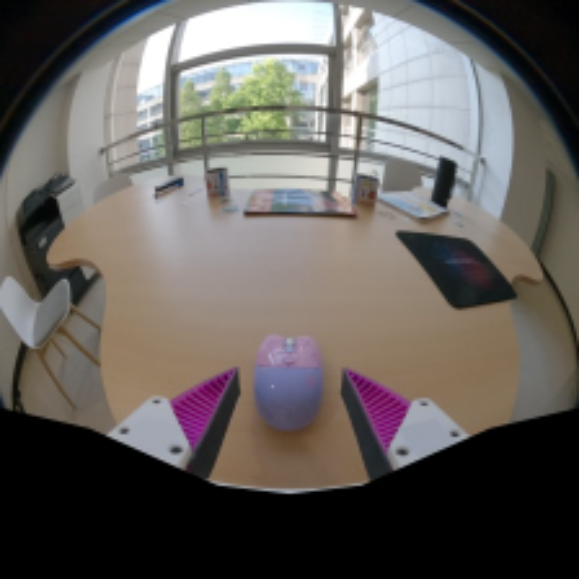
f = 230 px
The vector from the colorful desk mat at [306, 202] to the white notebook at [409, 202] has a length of thirty-seven centimetres.
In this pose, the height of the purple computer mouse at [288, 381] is three centimetres.
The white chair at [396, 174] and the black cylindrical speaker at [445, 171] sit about seventy-five centimetres from each other.
